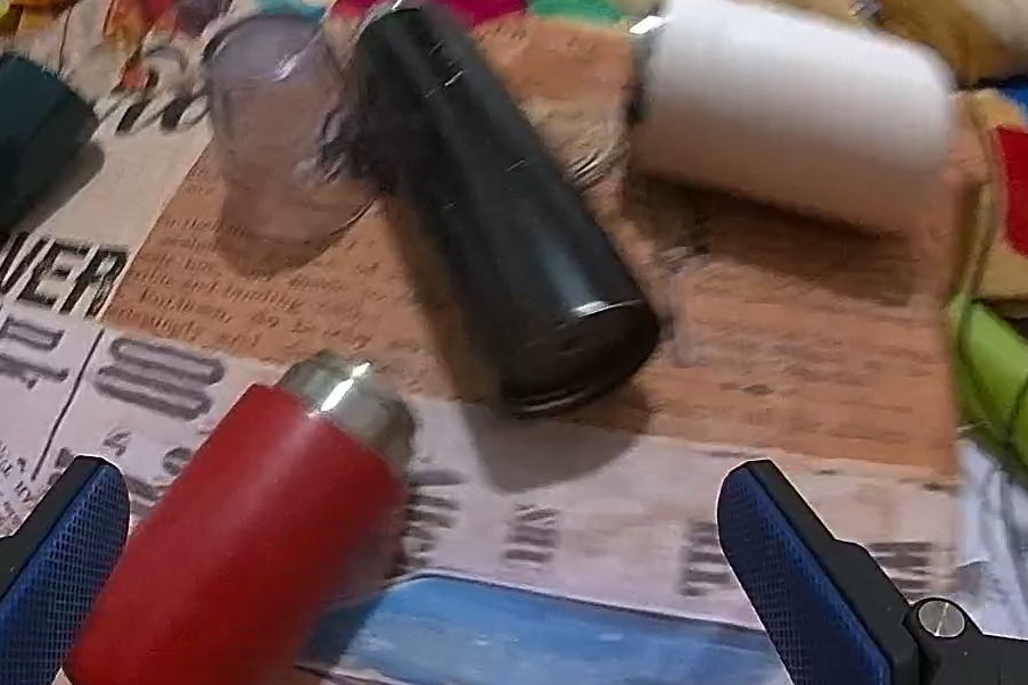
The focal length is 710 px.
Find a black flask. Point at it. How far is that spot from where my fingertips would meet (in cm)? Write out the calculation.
Where the fingertips would meet: at (422, 466), depth ~ 12.9 cm
Black flask: at (496, 203), depth ~ 23.5 cm
Ahead = object depth - fingertip depth = 23.5 - 12.9 = 10.6 cm
Right of the fingertips ~ 2.6 cm
Down from the fingertips ~ -6.0 cm
Straight-line distance = sqrt(ahead**2 + right**2 + down**2) = sqrt(10.6**2 + 2.6**2 + (-6.0)**2) = 12.5 cm
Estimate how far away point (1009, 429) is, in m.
0.33
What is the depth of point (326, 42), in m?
0.27
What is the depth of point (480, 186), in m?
0.24
